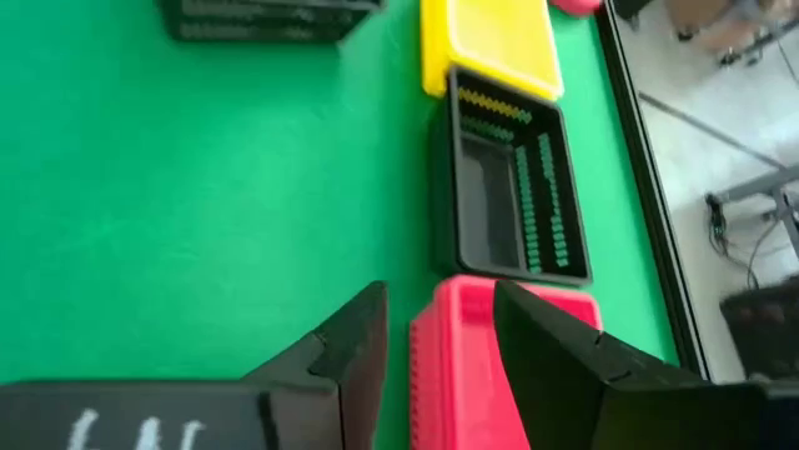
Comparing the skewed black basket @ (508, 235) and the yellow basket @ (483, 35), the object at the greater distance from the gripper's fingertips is the yellow basket.
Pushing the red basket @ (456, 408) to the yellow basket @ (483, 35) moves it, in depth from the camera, farther
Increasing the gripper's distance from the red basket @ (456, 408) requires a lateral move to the left.
